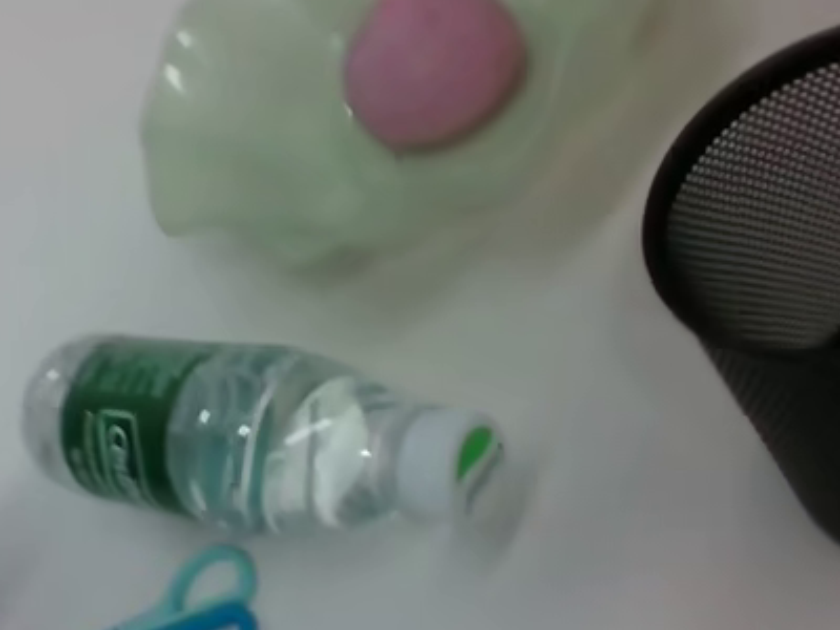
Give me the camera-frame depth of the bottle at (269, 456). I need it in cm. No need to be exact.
37 cm
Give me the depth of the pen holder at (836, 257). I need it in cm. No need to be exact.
31 cm
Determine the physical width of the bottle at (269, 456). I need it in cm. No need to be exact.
6 cm
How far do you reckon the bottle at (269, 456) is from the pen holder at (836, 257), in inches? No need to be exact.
6 in
